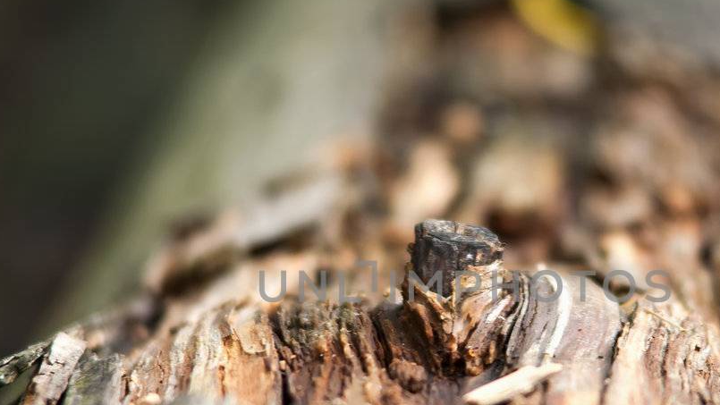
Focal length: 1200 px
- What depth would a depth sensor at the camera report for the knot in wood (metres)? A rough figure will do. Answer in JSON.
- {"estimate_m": 0.17}
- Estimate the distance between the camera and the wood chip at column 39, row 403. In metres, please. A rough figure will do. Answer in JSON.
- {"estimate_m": 0.16}
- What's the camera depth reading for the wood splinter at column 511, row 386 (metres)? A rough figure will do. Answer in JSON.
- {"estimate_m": 0.17}
